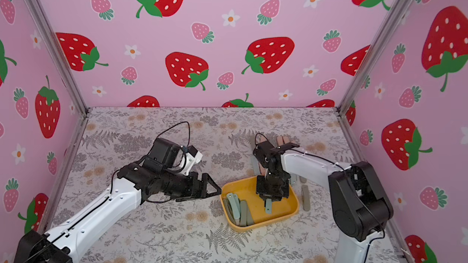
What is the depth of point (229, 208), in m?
0.91
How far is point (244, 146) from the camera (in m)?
1.11
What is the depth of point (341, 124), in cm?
120.8
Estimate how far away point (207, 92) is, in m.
1.20
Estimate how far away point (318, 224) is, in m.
0.90
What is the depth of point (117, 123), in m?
1.19
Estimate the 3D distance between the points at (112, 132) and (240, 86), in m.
0.58
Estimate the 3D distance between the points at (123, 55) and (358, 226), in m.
0.95
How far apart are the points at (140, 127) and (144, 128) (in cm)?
2.1
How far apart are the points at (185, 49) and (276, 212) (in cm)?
68.3
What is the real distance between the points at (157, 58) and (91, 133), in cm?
42.1
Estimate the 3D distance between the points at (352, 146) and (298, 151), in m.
0.61
